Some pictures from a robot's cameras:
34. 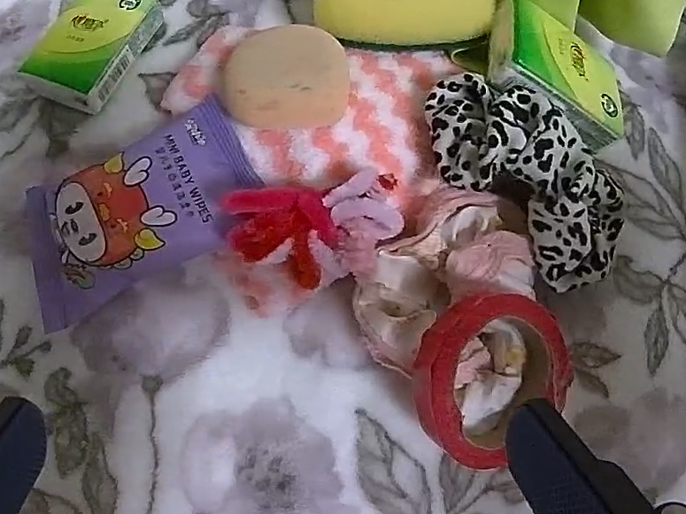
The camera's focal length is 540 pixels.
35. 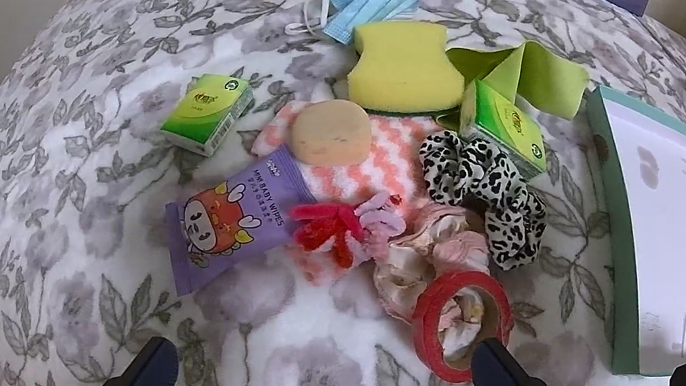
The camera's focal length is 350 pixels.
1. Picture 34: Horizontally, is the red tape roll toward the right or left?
right
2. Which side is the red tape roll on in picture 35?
right
